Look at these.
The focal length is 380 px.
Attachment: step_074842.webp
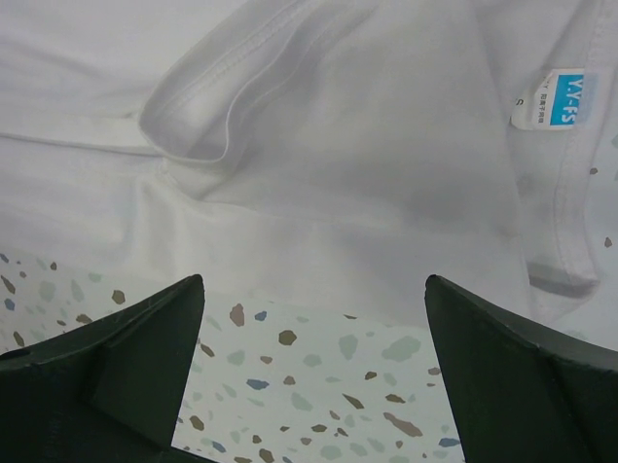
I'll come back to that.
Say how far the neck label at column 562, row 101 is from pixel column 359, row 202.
A string stretched from the neck label at column 562, row 101 to pixel column 359, row 202 would measure 10.4 cm.

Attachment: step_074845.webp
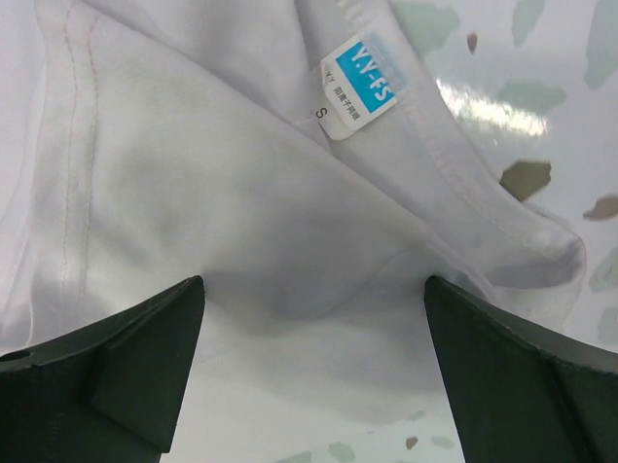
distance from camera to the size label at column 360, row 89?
From the viewpoint of this photo, the size label at column 360, row 89 is 12.4 cm away.

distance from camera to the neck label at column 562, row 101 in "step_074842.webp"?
From the lens, the neck label at column 562, row 101 in "step_074842.webp" is about 16.3 cm away.

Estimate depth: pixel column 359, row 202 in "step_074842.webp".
Measured from the camera, pixel column 359, row 202 in "step_074842.webp" is 21.2 cm away.

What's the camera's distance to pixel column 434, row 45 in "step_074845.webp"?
Pixel column 434, row 45 in "step_074845.webp" appears at a camera distance of 11.8 cm.

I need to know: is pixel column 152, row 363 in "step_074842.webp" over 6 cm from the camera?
yes

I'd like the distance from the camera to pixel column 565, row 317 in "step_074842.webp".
From the lens, pixel column 565, row 317 in "step_074842.webp" is about 20.2 cm away.

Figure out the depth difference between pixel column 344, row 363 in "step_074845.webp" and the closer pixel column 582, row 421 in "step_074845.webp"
Relative to pixel column 582, row 421 in "step_074845.webp", pixel column 344, row 363 in "step_074845.webp" is further back by 10.1 cm.

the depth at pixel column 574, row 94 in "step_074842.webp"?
Seen from the camera, pixel column 574, row 94 in "step_074842.webp" lies at a depth of 16.1 cm.

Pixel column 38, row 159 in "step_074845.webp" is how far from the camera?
Pixel column 38, row 159 in "step_074845.webp" has a depth from the camera of 14.1 cm.

